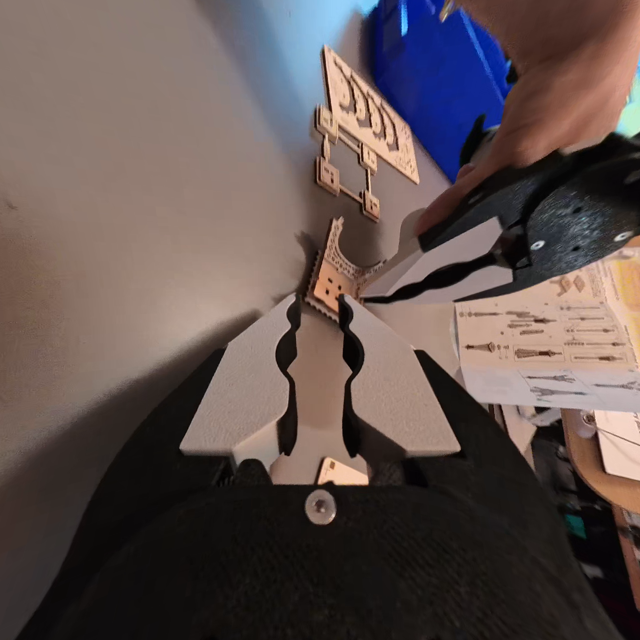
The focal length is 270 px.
<question>In this picture, how far from the camera is point (511, 260)? Answer in metres.</question>
<answer>0.174 m from the camera.</answer>
<question>Now determine: point (624, 113) or point (348, 422), which is farther from the camera?</question>
<answer>My answer is point (624, 113).</answer>
<question>Where along the depth axis is point (261, 224), counting from the camera? Answer in metres.</question>
<answer>0.181 m, roughly.</answer>
<question>What is the depth value of point (400, 187)? Answer in metres.</question>
<answer>About 0.331 m from the camera.</answer>
